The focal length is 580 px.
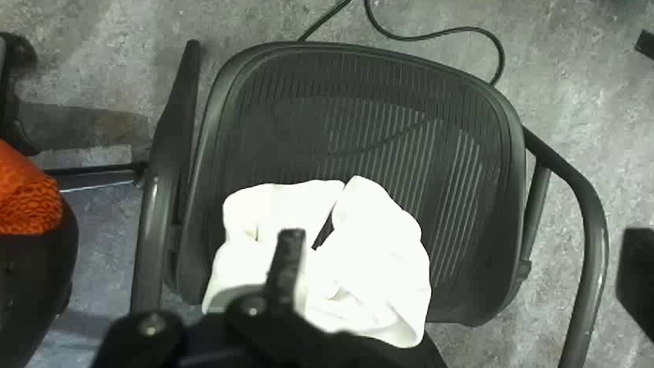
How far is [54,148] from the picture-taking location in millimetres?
1272

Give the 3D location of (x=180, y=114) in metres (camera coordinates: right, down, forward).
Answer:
(-0.180, -0.086, 0.719)

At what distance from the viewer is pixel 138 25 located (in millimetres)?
1216

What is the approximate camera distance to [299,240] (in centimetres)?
14.7

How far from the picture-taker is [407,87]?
2.832 feet

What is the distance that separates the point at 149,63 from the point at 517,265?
2.806 feet

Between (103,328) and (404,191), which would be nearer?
(404,191)

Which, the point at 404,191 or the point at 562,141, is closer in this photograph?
the point at 404,191

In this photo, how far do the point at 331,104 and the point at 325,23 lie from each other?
18.11 inches

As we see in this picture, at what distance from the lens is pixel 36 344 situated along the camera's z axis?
32.34 inches

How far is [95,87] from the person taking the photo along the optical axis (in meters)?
1.245

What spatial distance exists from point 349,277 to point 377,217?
101 millimetres

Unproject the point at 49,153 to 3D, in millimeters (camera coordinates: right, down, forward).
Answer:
(-596, -66, 1265)

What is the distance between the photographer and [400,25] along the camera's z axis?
4.139 ft

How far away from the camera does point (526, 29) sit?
129.1 cm

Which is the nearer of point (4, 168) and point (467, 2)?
point (4, 168)

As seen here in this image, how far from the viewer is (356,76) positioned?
853mm

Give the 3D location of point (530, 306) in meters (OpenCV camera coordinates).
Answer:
(0.514, 0.308, 1.444)

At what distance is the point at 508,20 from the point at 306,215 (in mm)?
750

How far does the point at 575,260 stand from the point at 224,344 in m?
1.474
